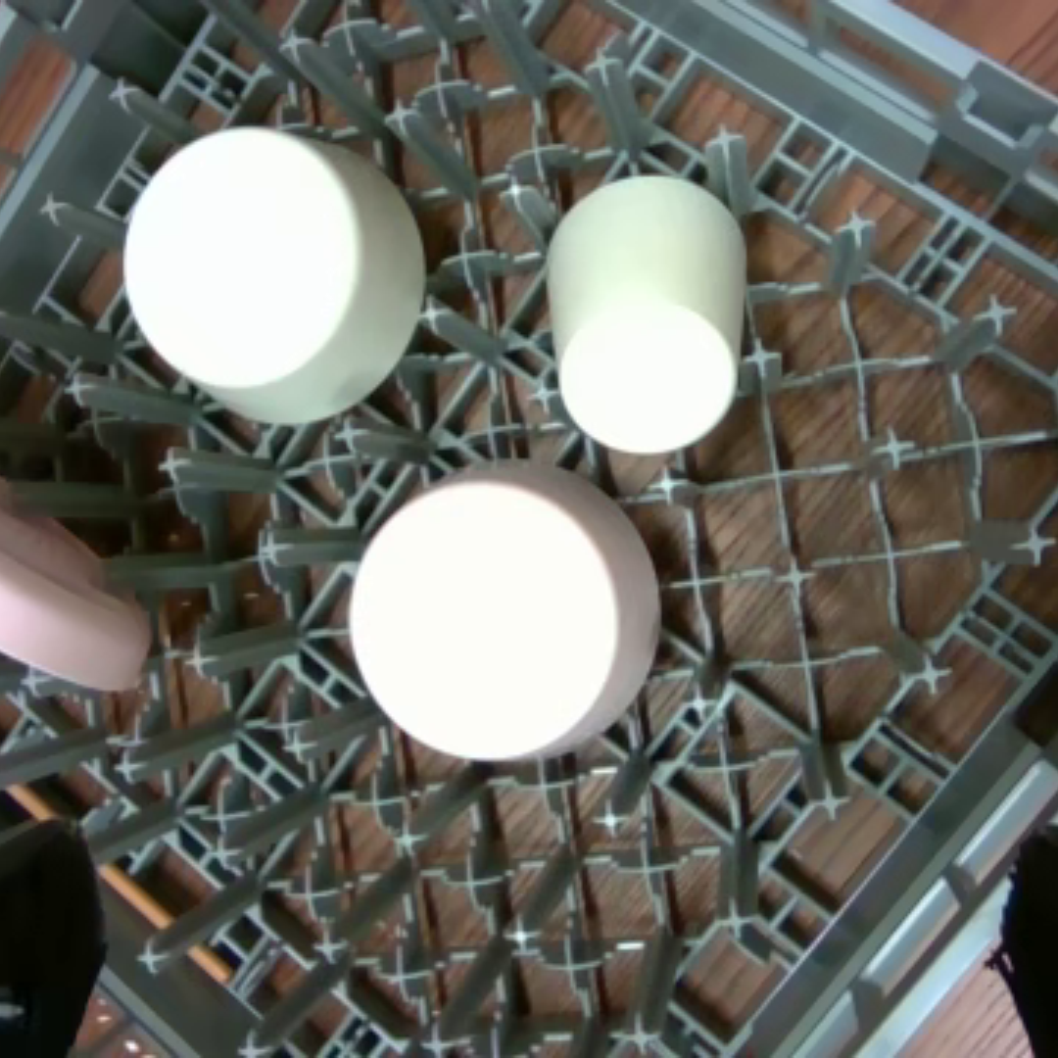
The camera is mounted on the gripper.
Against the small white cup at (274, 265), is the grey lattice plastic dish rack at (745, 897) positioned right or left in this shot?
Right.

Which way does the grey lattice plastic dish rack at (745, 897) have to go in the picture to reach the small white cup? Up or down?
Up.

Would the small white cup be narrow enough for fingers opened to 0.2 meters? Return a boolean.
True

